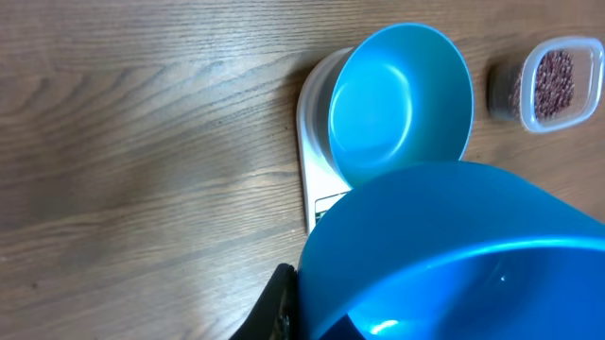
Between pixel (294, 48) and pixel (571, 316), the nearer to the camera turns out to be pixel (571, 316).
Pixel (127, 190) sits 29 cm from the camera.
The z-distance from the camera to pixel (213, 255) is 34 cm.
Seen from the camera, pixel (311, 134) lies at a depth of 32 cm.
Out of pixel (108, 303) and pixel (567, 121), the one further from the camera is pixel (567, 121).
